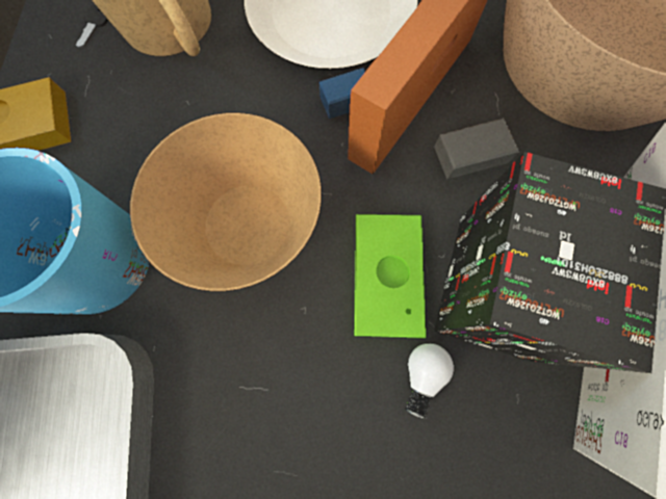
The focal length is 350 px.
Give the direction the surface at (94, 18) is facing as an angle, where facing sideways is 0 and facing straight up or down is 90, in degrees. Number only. 89
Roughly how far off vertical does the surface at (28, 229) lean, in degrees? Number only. 3
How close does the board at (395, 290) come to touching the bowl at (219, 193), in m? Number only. 0.039
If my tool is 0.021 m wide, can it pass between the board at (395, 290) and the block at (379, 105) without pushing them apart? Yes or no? Yes
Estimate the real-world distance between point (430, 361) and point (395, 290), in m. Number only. 0.051
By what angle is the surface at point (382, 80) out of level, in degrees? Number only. 0
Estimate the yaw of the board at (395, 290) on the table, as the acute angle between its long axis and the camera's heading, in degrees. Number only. 5
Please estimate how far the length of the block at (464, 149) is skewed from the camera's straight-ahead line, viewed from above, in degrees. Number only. 78
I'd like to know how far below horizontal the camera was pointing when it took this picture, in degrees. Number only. 75
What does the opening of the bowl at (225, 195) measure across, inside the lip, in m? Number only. 0.112
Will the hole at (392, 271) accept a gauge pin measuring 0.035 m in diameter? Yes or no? No
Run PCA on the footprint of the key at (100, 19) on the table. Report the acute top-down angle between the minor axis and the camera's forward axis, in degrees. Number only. 71
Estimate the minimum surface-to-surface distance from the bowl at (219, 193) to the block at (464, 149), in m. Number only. 0.104
